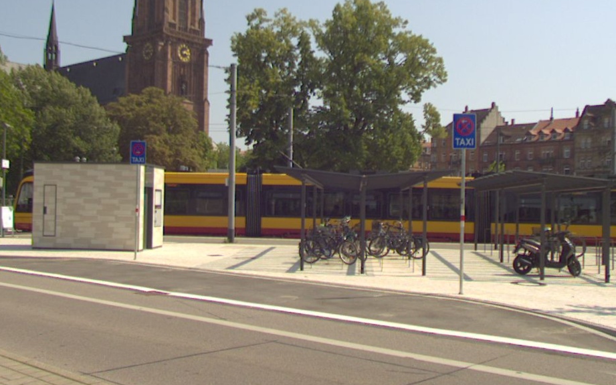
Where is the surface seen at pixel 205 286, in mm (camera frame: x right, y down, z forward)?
(-1986, 1763, 12848)

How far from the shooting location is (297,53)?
67486mm

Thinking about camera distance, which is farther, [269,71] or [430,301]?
[269,71]

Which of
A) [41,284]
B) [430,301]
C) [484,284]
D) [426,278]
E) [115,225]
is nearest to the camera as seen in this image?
[430,301]

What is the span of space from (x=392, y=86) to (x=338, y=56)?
5.73 m

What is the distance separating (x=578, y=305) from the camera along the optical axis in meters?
11.1

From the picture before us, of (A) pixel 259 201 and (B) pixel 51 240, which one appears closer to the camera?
(B) pixel 51 240

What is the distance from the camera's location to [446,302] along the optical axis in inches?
436

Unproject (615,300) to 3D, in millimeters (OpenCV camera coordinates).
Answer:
(5767, 1968, 12760)

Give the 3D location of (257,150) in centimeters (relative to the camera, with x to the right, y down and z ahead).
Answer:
(-473, -382, 6233)

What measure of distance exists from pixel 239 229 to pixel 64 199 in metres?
12.2

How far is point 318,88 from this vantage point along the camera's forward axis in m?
62.6

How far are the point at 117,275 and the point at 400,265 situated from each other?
26.6ft

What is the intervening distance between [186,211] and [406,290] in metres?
22.0

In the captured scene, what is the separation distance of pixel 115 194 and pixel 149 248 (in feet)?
7.86

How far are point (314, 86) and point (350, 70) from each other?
177 inches

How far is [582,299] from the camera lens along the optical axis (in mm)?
12595

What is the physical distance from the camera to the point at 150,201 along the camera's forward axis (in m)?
23.0

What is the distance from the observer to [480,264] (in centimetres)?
1999

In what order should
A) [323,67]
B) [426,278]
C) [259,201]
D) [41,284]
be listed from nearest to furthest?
[41,284] < [426,278] < [259,201] < [323,67]

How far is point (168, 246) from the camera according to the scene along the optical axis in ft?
82.0

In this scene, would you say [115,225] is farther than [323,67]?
No

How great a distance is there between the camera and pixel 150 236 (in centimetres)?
2306
